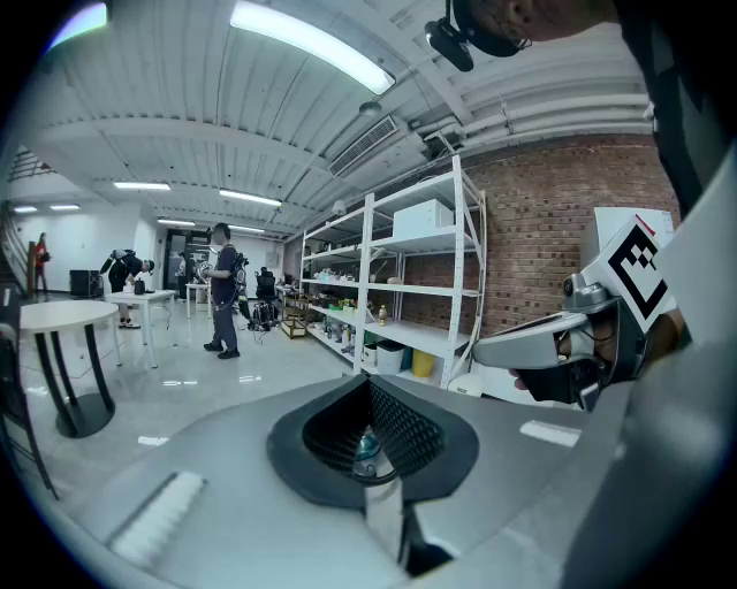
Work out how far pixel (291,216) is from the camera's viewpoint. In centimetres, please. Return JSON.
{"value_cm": 472}

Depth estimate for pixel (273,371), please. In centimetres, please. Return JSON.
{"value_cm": 164}

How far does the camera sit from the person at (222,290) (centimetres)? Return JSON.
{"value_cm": 159}

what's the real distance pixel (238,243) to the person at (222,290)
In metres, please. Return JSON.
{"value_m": 4.63}

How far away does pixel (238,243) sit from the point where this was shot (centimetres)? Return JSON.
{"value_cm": 496}

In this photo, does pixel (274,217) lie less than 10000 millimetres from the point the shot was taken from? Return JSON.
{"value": true}

